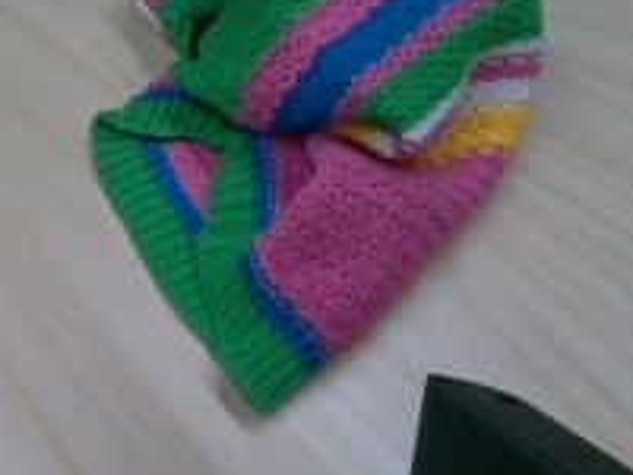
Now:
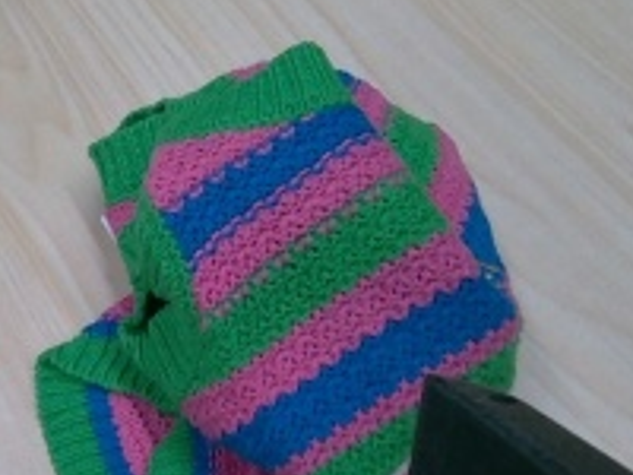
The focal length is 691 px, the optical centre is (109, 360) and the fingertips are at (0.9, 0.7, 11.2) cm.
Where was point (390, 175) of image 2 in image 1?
out of view
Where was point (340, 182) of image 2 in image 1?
out of view
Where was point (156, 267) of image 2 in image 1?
out of view
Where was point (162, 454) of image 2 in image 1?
[222, 170]
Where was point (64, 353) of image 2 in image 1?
[116, 114]
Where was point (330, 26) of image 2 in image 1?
out of view
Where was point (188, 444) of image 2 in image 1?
[245, 155]
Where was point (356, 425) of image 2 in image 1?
[406, 44]
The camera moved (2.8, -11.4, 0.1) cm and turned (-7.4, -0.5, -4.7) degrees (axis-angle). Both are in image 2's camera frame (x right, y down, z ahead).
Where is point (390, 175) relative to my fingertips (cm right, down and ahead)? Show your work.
Same point in image 1: out of view, so can't triangulate
Estimated depth: about 16.9 cm
Right of the camera = (x - centre x) * depth / focal length = (390 - 109) * 16.9 / 691 = 6.9 cm
Down from the camera = (y - centre y) * depth / focal length = (175 - 360) * 16.9 / 691 = -4.5 cm
Offset = (right, down, depth) - fingertips = (6.9, -4.5, 16.9) - (0.9, 0.7, 11.2) = (6.0, -5.2, 5.7) cm
Is that point where the fingertips would close? no
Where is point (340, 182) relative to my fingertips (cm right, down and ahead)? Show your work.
Same point in image 1: out of view, so can't triangulate
Estimated depth: about 17.1 cm
Right of the camera = (x - centre x) * depth / focal length = (340 - 109) * 17.1 / 691 = 5.7 cm
Down from the camera = (y - centre y) * depth / focal length = (182 - 360) * 17.1 / 691 = -4.4 cm
Offset = (right, down, depth) - fingertips = (5.7, -4.4, 17.1) - (0.9, 0.7, 11.2) = (4.8, -5.1, 5.9) cm
Is that point where the fingertips would close? no
